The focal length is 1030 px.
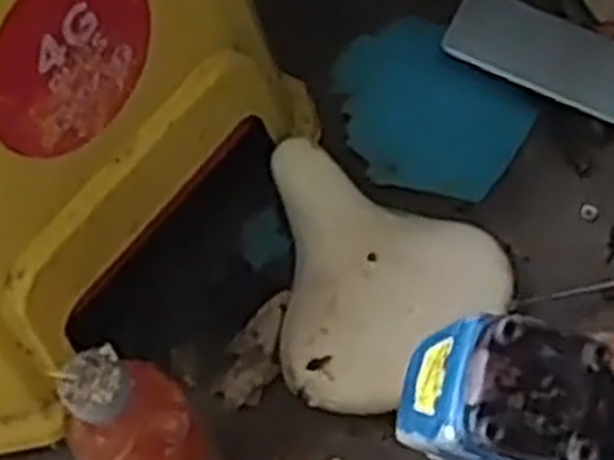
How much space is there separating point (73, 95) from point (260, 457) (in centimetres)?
29.8

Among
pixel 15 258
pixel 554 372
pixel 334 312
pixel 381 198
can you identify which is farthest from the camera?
pixel 381 198

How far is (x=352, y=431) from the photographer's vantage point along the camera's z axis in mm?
745

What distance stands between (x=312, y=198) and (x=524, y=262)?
0.568 feet

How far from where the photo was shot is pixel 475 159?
2.663 ft

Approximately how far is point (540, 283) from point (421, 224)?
109mm

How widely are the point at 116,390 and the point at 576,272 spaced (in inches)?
15.95

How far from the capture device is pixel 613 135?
2.675 ft

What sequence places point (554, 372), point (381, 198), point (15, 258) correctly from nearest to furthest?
point (554, 372) < point (15, 258) < point (381, 198)

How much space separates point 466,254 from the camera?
0.74m

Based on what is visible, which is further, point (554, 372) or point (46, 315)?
point (46, 315)

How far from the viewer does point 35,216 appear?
62.8 centimetres

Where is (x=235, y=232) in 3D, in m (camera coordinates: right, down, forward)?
(-0.053, 0.002, 0.777)

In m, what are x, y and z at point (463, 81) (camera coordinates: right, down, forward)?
(0.126, -0.120, 0.826)

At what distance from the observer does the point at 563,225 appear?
798 millimetres

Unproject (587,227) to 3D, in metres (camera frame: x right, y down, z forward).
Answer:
(0.218, -0.002, 0.795)

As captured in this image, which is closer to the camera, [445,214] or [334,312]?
[334,312]

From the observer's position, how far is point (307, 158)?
0.75 metres

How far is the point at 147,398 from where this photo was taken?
22.02 inches

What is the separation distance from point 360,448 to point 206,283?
162 mm

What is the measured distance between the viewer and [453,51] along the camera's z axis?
0.83 m

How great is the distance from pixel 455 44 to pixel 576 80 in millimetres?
101
